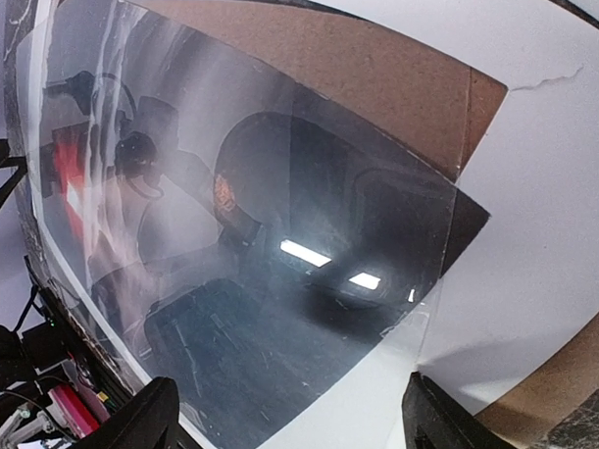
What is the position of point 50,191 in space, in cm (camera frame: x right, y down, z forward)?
(-22.7, -3.1, 24.7)

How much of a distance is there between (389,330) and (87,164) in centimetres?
19.4

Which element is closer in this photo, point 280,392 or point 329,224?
point 329,224

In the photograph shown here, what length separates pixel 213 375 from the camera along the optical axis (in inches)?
6.28

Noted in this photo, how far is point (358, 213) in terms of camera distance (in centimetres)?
9.0

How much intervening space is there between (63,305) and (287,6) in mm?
439

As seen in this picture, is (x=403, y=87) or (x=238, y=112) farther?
(x=238, y=112)

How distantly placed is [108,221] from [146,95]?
9.0cm

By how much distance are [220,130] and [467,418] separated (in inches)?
4.43

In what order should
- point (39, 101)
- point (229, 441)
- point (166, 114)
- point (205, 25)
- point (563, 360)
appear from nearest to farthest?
point (563, 360) → point (205, 25) → point (166, 114) → point (229, 441) → point (39, 101)

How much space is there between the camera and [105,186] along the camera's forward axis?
0.560 ft

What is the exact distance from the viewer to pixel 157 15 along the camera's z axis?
112 millimetres

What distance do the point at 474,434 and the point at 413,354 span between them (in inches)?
1.37

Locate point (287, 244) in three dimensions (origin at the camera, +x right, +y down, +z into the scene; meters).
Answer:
(-0.004, 0.006, 0.106)

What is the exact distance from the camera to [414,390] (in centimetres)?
8.9

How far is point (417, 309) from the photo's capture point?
0.087 metres

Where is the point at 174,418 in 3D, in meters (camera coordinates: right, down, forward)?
(-0.039, 0.062, 0.090)

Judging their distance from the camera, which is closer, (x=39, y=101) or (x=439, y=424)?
(x=439, y=424)

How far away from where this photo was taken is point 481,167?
0.226 feet

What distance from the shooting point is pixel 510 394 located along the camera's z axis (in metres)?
0.076

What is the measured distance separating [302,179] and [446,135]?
43 mm

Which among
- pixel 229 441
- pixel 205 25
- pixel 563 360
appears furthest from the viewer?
pixel 229 441

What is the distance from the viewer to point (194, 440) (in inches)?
8.50
